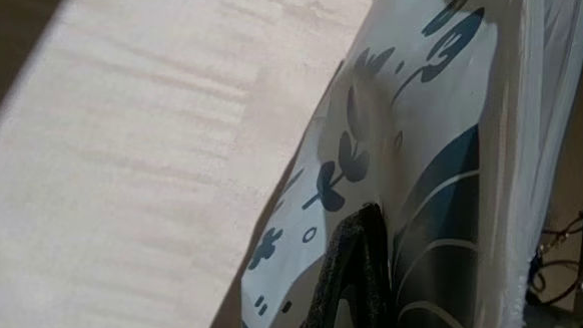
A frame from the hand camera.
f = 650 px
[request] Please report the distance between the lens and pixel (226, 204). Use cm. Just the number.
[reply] 23.8
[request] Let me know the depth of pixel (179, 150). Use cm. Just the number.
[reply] 24.4
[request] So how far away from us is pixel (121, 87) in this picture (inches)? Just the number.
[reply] 9.9
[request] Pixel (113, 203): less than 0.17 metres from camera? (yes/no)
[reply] No
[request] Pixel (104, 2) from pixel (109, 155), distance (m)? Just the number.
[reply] 0.069
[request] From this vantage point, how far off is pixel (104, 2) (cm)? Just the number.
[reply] 26.8
